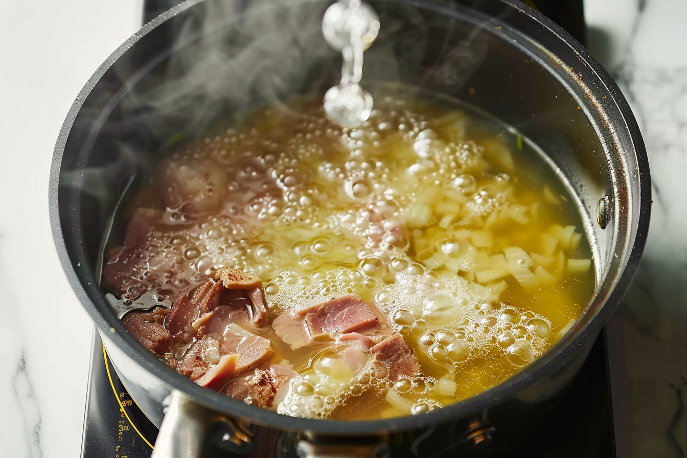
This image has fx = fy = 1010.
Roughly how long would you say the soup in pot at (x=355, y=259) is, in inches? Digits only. 9
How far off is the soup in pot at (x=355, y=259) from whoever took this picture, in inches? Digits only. 18
